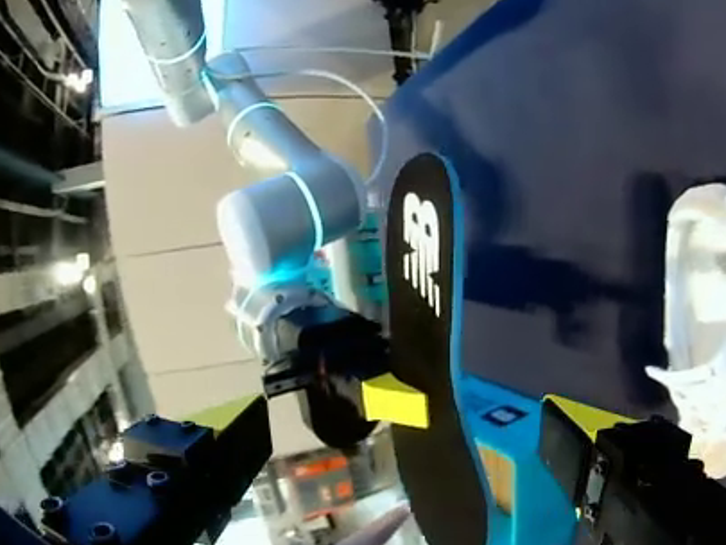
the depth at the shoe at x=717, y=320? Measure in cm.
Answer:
about 22.8 cm
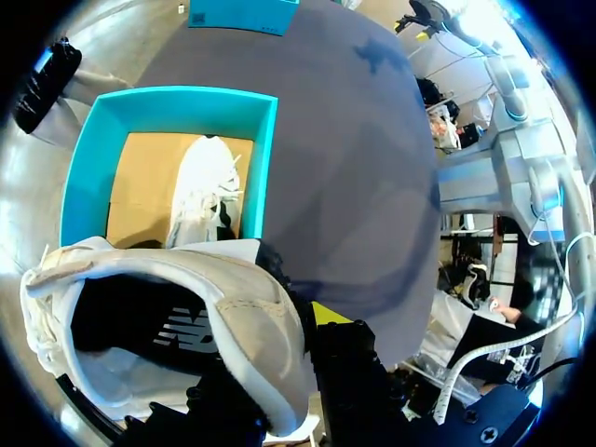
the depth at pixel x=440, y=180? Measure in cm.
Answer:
about 81.0 cm
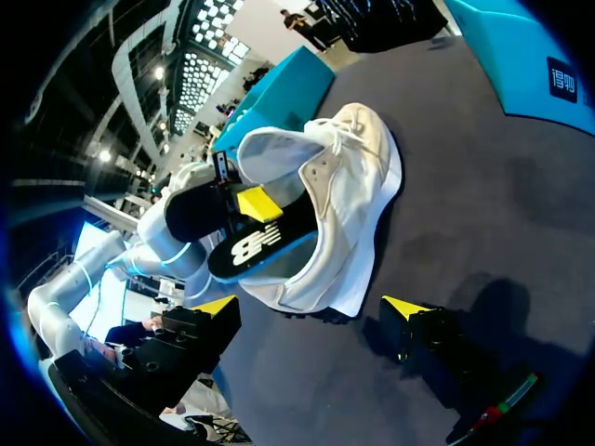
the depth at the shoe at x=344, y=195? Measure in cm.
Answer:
about 16.7 cm
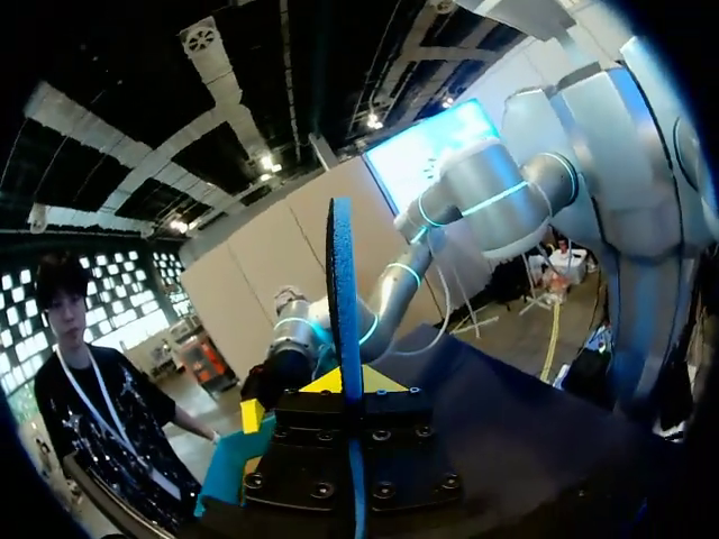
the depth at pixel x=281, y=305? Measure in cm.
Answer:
about 181.2 cm
